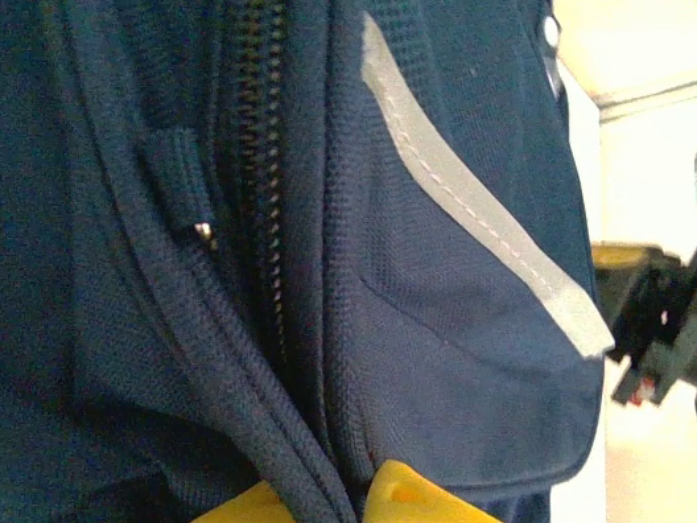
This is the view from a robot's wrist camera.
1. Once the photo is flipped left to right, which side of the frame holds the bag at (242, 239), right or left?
Right.
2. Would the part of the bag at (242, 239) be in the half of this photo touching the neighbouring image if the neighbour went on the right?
No.
